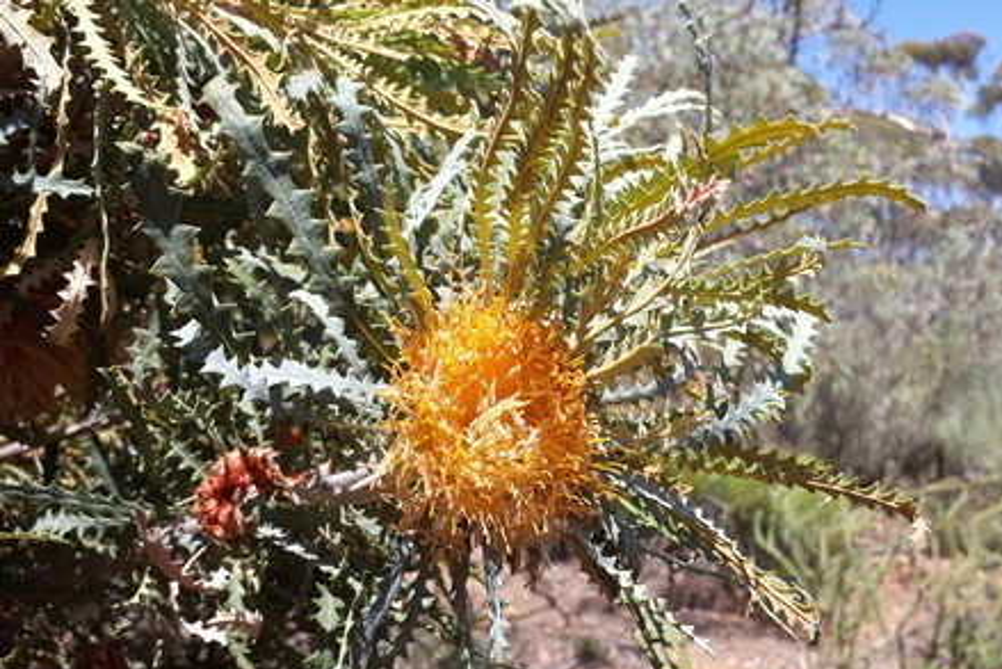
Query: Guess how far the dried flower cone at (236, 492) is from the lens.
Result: ~0.535 metres.
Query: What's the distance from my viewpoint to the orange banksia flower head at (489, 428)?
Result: ~0.520 metres.
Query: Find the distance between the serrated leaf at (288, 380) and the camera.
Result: ~0.516 metres.
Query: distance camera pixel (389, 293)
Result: ~0.539 metres.
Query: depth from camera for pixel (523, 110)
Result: ~0.521 metres.
